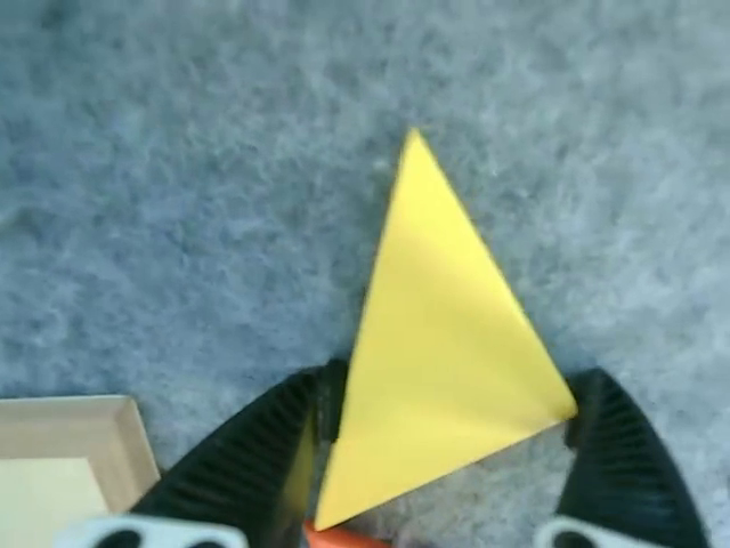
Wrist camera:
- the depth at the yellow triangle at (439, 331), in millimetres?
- Close to 102 millimetres.
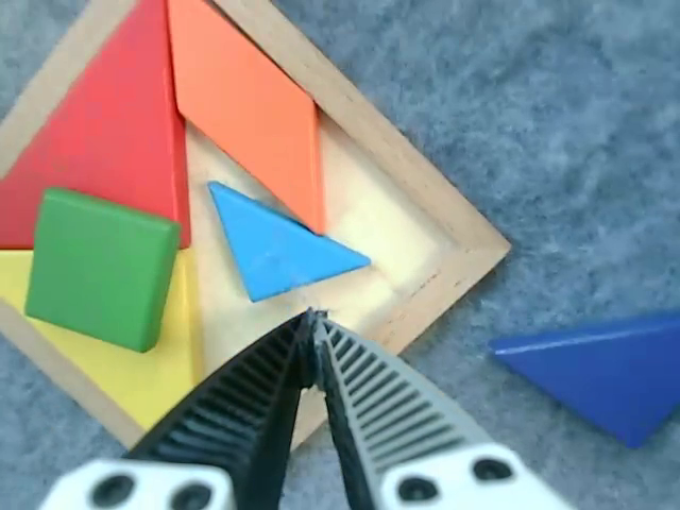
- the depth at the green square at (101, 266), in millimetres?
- Close to 122 millimetres.
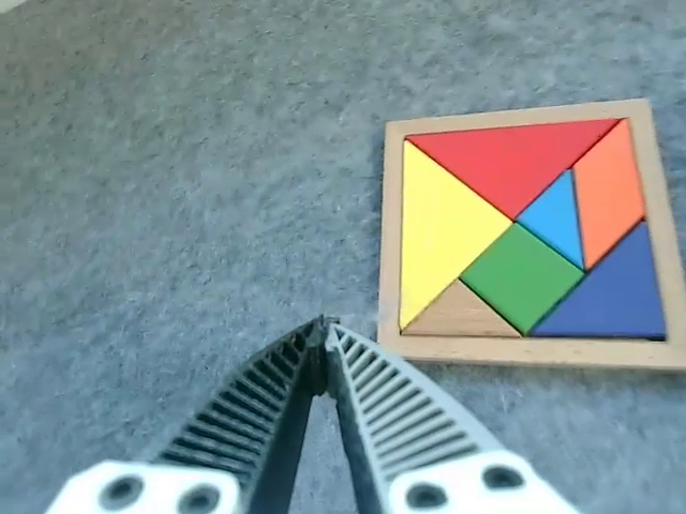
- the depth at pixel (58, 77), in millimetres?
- Close to 328 millimetres.
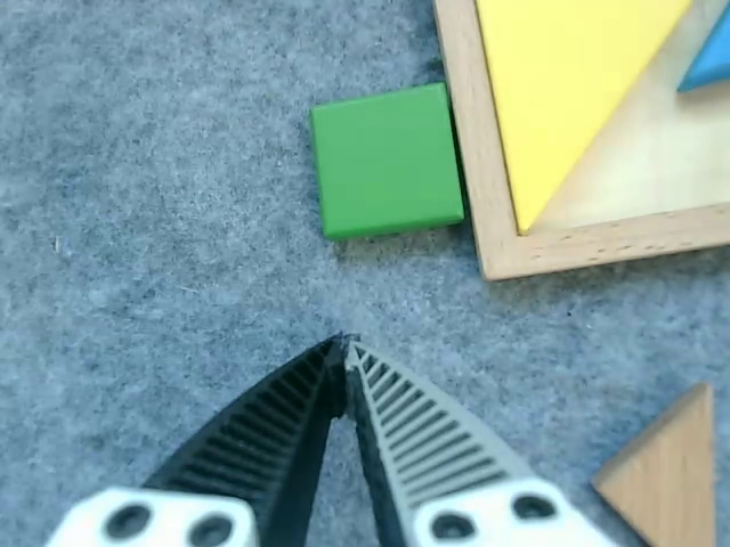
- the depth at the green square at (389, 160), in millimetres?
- Close to 123 millimetres.
